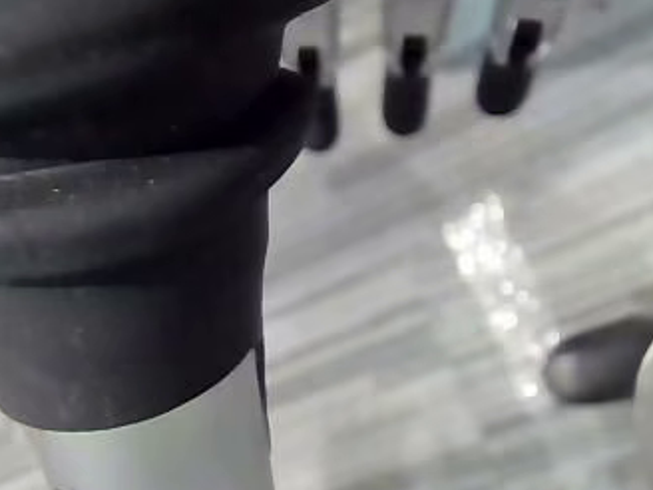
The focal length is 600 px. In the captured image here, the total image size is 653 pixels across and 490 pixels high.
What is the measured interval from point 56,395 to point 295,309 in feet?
2.023

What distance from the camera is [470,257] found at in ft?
2.009

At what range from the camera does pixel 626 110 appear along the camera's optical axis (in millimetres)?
567

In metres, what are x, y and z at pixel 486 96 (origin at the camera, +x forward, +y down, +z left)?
(0.180, -0.046, -0.050)

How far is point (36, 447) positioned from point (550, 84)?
2.005ft

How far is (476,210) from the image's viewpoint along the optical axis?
612mm

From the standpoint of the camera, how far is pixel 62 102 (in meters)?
0.049

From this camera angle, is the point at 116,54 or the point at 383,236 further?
the point at 383,236

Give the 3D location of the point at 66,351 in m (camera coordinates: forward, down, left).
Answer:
(0.063, 0.011, 0.026)

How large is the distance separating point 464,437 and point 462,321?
0.113m

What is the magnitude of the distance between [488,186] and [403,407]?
24.5 centimetres

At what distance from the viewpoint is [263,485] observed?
9.0 cm

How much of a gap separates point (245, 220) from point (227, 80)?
1.5 centimetres

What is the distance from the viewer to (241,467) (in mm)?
82

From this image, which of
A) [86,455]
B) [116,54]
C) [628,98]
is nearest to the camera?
[116,54]

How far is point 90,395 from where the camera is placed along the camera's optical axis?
0.066 m

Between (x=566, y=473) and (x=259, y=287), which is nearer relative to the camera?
(x=259, y=287)

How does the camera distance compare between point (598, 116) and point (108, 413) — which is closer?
point (108, 413)

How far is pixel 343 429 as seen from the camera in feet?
2.144

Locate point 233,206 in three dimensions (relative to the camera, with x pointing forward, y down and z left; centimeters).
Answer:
(6.1, -0.4, 0.9)

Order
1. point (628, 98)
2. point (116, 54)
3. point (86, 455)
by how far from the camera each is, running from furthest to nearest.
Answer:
point (628, 98) → point (86, 455) → point (116, 54)

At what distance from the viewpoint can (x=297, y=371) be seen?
2.215 feet

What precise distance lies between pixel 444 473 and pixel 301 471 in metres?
0.155
